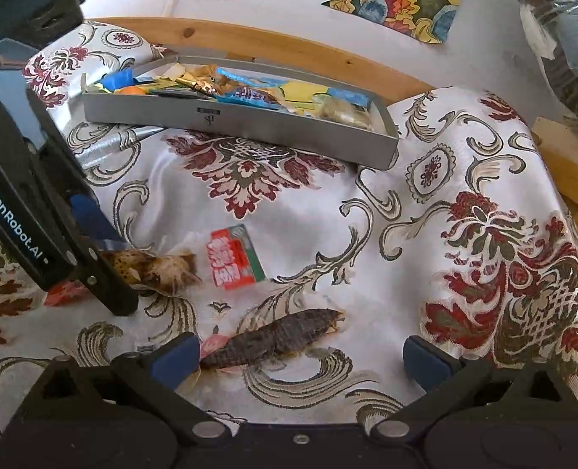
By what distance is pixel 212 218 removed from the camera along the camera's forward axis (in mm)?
230

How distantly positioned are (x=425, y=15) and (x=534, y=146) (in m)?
0.41

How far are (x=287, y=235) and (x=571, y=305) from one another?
0.618 ft

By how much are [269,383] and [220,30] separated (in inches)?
21.25

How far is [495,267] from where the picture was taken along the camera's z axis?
0.16 m

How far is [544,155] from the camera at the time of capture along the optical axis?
1.343ft

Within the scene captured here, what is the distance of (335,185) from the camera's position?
0.27 metres

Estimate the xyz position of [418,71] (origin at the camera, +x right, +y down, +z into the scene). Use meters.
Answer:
(0.238, -0.316, 0.502)

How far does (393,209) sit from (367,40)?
41.3 centimetres

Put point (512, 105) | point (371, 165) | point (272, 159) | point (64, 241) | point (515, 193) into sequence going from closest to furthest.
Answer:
point (64, 241) < point (515, 193) < point (272, 159) < point (371, 165) < point (512, 105)

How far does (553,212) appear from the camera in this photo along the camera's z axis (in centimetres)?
15.9

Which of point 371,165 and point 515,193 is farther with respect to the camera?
point 371,165

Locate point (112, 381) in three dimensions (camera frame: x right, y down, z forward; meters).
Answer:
(-0.050, 0.040, 0.071)

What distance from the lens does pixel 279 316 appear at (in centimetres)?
17.9

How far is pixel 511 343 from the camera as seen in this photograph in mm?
125

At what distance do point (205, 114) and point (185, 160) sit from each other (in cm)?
6.0

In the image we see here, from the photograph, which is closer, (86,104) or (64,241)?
(64,241)

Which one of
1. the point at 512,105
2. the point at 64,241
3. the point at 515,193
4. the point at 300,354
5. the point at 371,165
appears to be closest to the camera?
the point at 64,241

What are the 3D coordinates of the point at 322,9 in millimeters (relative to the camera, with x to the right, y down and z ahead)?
(55, -421, 472)

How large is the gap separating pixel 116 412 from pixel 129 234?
0.593ft

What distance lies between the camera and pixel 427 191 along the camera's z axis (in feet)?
0.88

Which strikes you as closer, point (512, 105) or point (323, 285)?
point (323, 285)

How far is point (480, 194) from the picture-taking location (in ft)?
0.67
